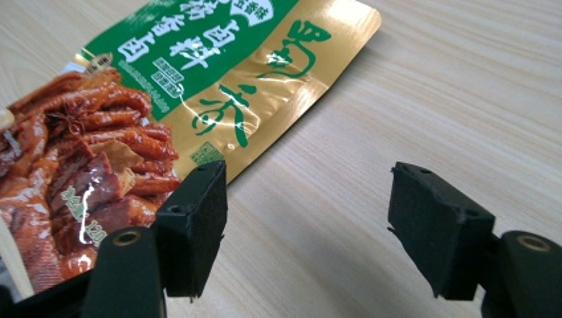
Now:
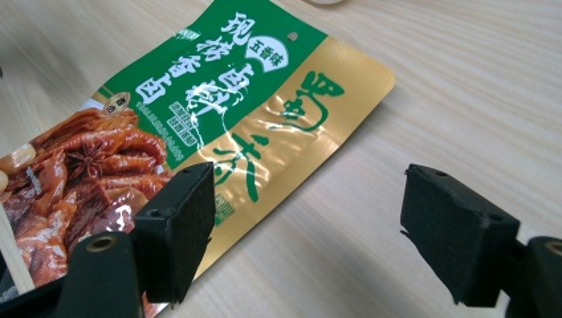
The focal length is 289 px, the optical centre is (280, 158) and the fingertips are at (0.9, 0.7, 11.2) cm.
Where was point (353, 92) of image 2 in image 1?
[339, 35]
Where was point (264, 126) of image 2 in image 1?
[251, 76]
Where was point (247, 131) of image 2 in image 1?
[234, 82]
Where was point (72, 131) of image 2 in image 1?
[52, 94]
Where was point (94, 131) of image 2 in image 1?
[75, 91]
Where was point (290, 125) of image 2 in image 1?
[278, 73]
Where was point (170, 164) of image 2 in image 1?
[155, 116]
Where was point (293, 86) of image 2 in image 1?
[279, 36]
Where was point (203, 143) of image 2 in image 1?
[189, 95]
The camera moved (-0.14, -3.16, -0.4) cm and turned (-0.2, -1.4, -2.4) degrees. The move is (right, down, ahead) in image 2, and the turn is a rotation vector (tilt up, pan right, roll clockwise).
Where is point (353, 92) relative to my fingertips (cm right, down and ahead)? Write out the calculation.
Same point in image 1: (339, 35)
Lens distortion: small
With the camera's turn undone = (339, 35) rotated by (0.2, 1.4, 2.4) degrees = (352, 36)
Parallax in y = 36 − 92 = -56 px
Pixels from centre = 36 − 158 = -122 px
Depth = (focal length × move down − pixels from centre × move ahead) ÷ parallax = (289 × (-3.16) − (-122) × (-0.4)) ÷ (-56) = (-913.24 − 48.8) ÷ (-56) = -962.04 ÷ (-56) = 17.2 cm
Right of the camera = (x − centre x) × depth ÷ focal length = (353 − 280) × 17.2 ÷ 289 = 4.3 cm
Down from the camera = (y − centre y) × depth ÷ focal length = (92 − 158) × 17.2 ÷ 289 = -3.9 cm
Offset = (right, down, depth) − fingertips = (4.3, -3.9, 17.2) − (0.9, 0.7, 11.2) = (3.4, -4.6, 6.0) cm
If I closed now, would that point be between the fingertips? no
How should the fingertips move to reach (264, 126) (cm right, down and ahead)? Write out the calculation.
Same point in image 1: (251, 76)
Lens distortion: small
With the camera's turn undone = (251, 76) rotated by (0.2, 1.4, 2.4) degrees = (262, 74)
Parallax in y = 74 − 126 = -52 px
Pixels from centre = 74 − 158 = -84 px
Depth = (focal length × move down − pixels from centre × move ahead) ÷ parallax = (289 × (-3.16) − (-84) × (-0.4)) ÷ (-52) = (-913.24 − 33.6) ÷ (-52) = -946.84 ÷ (-52) = 18.2 cm
Right of the camera = (x − centre x) × depth ÷ focal length = (264 − 280) × 18.2 ÷ 289 = -1.0 cm
Down from the camera = (y − centre y) × depth ÷ focal length = (126 − 158) × 18.2 ÷ 289 = -2.0 cm
Offset = (right, down, depth) − fingertips = (-1.0, -2.0, 18.2) − (0.9, 0.7, 11.2) = (-1.9, -2.7, 7.0) cm
If I closed now, would that point be between the fingertips? no
